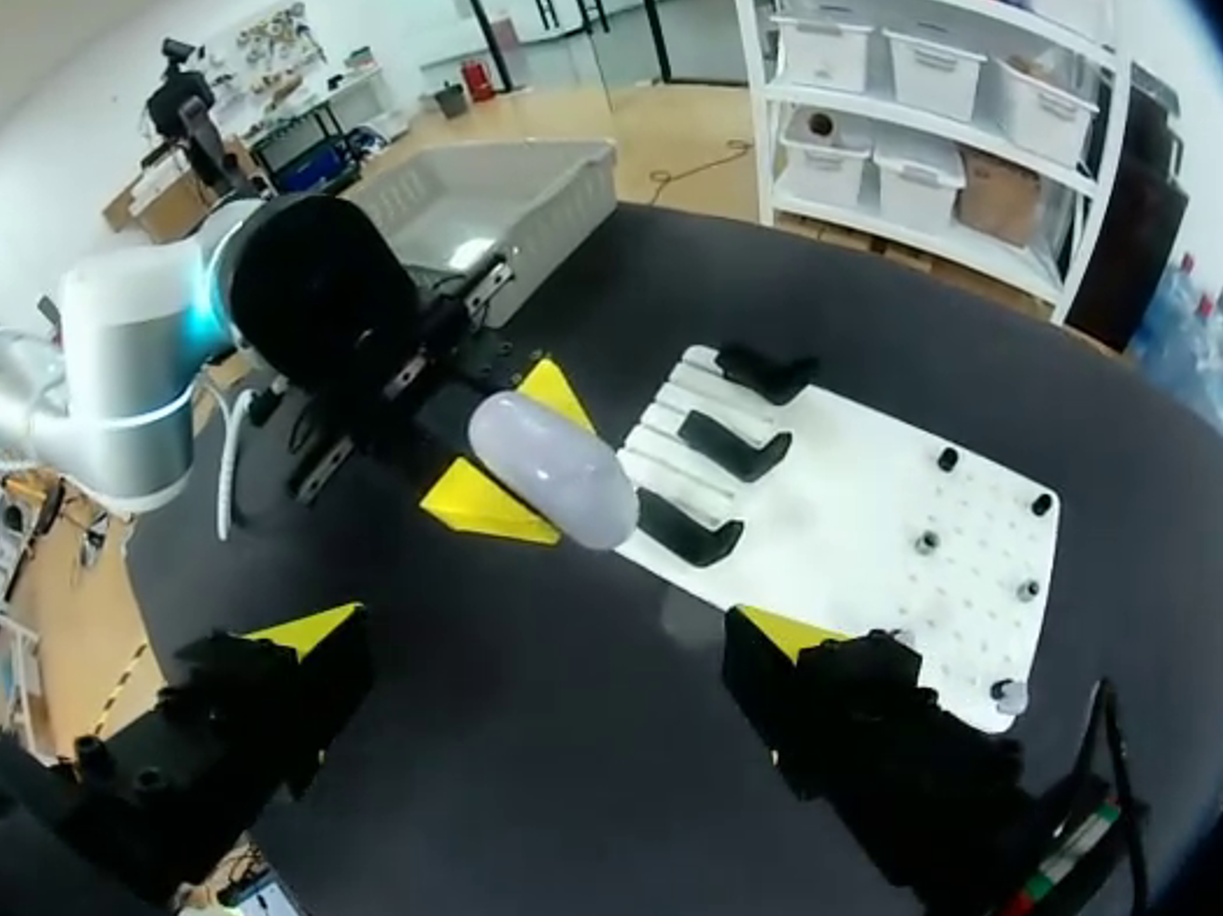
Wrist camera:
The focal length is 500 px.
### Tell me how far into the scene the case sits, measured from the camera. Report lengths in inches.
~4.8 inches

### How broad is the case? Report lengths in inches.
~1.0 inches

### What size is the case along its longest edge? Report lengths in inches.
~2.2 inches

